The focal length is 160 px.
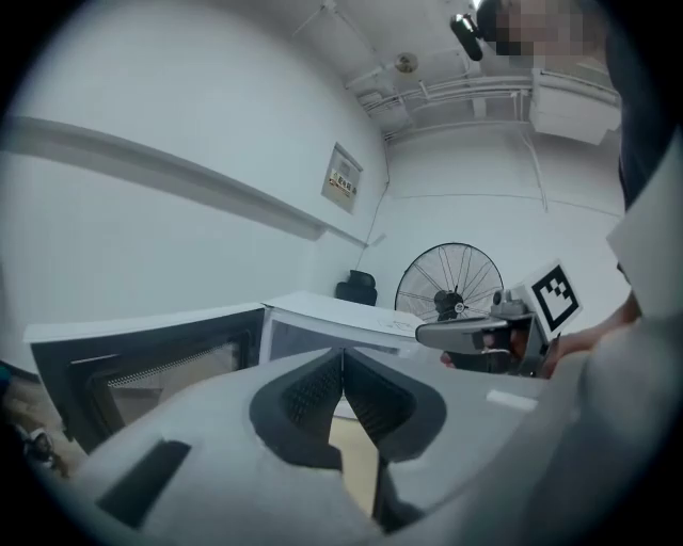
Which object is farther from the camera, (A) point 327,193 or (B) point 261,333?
(A) point 327,193

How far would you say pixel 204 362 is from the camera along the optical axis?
18.5cm

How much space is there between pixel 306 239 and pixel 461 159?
197.3cm

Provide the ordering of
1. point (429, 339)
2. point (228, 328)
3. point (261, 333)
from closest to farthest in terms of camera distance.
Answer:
point (429, 339), point (228, 328), point (261, 333)

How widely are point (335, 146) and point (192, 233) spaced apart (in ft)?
4.458

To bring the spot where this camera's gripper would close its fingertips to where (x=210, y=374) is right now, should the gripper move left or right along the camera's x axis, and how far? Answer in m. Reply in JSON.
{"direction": "left", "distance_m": 0.229}

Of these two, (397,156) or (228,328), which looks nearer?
(228,328)

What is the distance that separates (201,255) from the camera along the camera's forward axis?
2.627ft

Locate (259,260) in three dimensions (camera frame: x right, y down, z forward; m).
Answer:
(-0.598, -0.066, 1.105)

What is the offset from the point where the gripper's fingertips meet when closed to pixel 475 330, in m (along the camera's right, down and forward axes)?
(0.126, 0.007, 0.018)

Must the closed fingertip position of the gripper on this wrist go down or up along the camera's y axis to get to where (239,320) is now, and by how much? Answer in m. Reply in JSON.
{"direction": "down", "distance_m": 0.035}

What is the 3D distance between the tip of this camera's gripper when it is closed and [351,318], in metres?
0.252

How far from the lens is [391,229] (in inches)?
71.68

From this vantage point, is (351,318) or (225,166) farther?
(225,166)

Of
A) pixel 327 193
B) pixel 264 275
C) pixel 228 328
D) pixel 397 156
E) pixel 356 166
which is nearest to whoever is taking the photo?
pixel 228 328

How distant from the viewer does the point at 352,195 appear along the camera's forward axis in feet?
5.150

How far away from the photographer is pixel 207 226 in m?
0.800

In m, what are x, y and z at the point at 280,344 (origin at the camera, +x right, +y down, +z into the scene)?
(-0.195, 0.240, 0.466)

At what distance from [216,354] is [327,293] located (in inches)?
53.17

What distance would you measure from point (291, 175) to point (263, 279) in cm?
79.4

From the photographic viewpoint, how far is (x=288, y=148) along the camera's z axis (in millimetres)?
946

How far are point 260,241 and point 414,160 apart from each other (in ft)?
6.747

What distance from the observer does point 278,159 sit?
0.911 metres

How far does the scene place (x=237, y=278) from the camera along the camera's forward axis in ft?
3.286

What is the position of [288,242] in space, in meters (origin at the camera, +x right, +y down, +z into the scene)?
(-0.429, -0.221, 1.261)

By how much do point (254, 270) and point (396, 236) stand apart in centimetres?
148.8

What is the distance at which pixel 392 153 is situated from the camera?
76.87 inches
